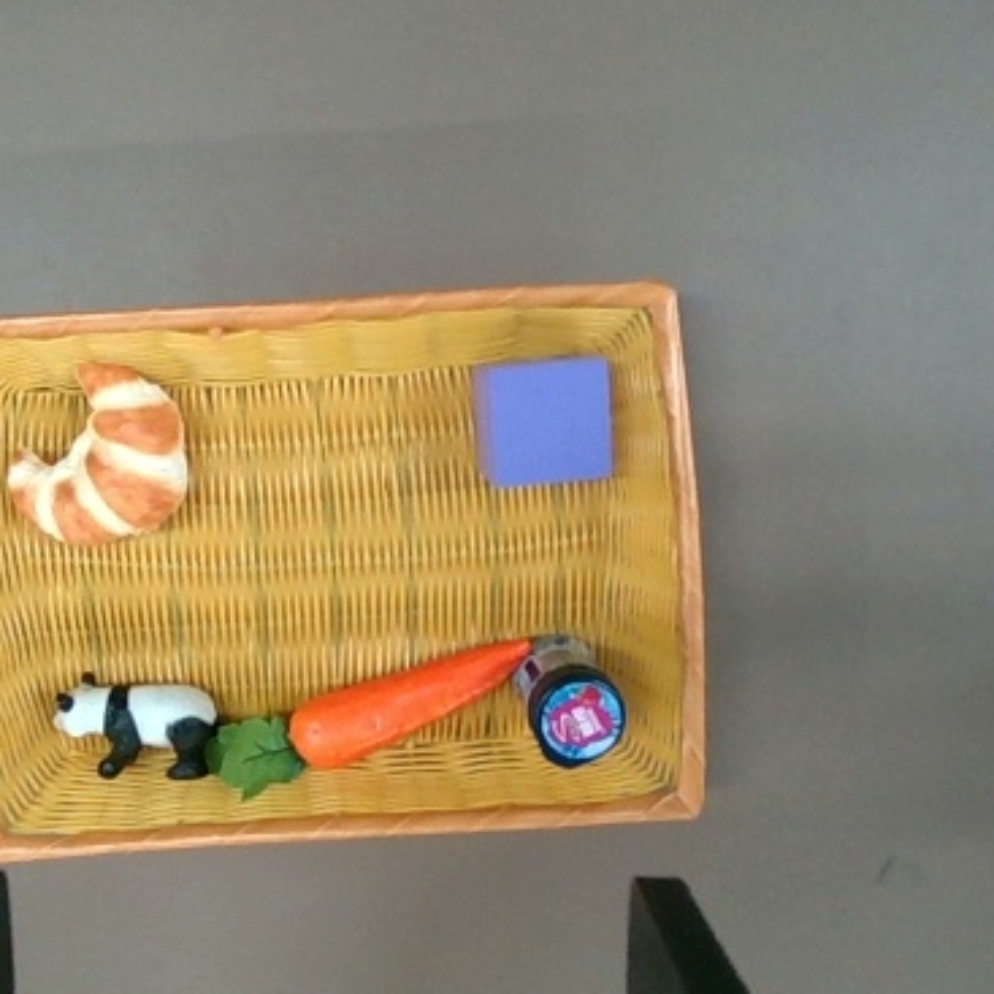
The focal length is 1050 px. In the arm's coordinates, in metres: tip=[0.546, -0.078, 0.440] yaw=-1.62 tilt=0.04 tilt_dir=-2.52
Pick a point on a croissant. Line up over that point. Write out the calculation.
Croissant: at (120, 478)
Going straight down, the gripper lands at: (350, 562)
Gap right in the image ~ -0.118 m
Gap up in the image ~ 0.053 m
Image right, in the arm's axes = (cos(yaw), sin(yaw)) = (cos(-1.62), sin(-1.62)) = (-0.049, -0.999)
Image up, in the arm's axes = (-sin(yaw), cos(yaw)) = (0.999, -0.049)
Move = gap right * image right + gap up * image up = -0.118 * (-0.049, -0.999) + 0.053 * (0.999, -0.049) = (0.059, 0.115) m
New position = tip + move = (0.546, -0.078) + (0.059, 0.115) = (0.605, 0.037) m
Length of the move = sqrt(0.059**2 + 0.115**2) = 0.129 m
Lined up to begin with (within 0.02 m)? 0.129 >= 0.02, so no
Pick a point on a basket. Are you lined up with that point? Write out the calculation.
Basket: at (337, 551)
Going straight down, the gripper lands at: (350, 562)
Gap right in the image ~ -0.007 m
Gap up in the image ~ 0.007 m
Image right, in the arm's axes = (cos(yaw), sin(yaw)) = (cos(-1.62), sin(-1.62)) = (-0.049, -0.999)
Image up, in the arm's axes = (-sin(yaw), cos(yaw)) = (0.999, -0.049)
Move = gap right * image right + gap up * image up = -0.007 * (-0.049, -0.999) + 0.007 * (0.999, -0.049) = (0.007, 0.007) m
New position = tip + move = (0.546, -0.078) + (0.007, 0.007) = (0.553, -0.071) m
Length of the move = sqrt(0.007**2 + 0.007**2) = 0.010 m
Lined up (within 0.02 m)? 0.010 < 0.02, so yes
